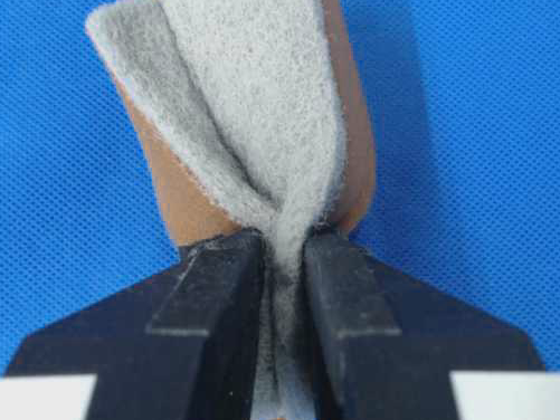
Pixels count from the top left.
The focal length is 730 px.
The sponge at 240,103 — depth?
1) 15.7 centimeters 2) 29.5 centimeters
1)
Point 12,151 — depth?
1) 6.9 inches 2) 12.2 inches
1)
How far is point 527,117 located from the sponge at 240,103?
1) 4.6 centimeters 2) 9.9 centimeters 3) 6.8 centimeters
3)
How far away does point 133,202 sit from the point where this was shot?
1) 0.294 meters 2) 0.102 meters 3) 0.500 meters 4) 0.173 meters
4)
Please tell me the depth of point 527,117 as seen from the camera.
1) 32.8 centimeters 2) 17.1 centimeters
2)
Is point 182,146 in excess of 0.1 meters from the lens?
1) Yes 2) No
1)
